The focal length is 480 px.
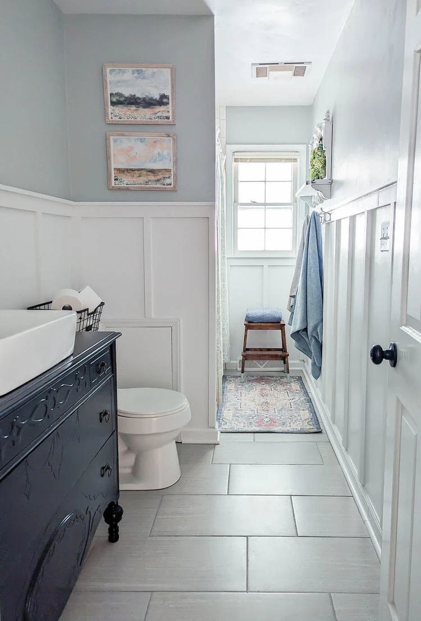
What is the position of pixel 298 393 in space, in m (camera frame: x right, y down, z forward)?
(0.74, 0.71, 4.03)

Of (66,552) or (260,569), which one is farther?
(260,569)

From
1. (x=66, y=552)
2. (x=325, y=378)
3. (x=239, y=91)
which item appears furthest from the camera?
(x=239, y=91)

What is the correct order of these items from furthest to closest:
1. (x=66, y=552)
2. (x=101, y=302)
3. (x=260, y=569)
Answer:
1. (x=101, y=302)
2. (x=260, y=569)
3. (x=66, y=552)

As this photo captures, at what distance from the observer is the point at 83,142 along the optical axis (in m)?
2.83

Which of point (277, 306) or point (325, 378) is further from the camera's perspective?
point (277, 306)

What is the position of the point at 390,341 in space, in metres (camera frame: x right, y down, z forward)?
(0.53, 0.09, 1.40)

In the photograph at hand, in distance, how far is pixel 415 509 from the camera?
1.17 meters

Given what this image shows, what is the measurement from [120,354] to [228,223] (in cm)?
217

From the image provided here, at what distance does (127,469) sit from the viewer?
257 centimetres

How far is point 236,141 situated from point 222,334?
1.90 metres

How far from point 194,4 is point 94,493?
2529mm

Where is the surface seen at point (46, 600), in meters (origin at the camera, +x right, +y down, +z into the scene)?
(-0.44, 0.79, 1.29)

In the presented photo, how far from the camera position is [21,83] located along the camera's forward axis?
2.15 meters

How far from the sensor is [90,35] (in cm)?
275

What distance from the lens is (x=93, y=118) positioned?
9.23ft

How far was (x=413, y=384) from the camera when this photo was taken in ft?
3.92

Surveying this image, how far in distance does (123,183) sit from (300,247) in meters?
1.70

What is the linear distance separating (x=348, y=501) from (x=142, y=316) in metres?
1.56

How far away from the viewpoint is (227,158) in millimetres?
4578

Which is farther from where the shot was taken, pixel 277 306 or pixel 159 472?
pixel 277 306

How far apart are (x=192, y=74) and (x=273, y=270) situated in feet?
7.38

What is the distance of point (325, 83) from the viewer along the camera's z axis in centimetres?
352
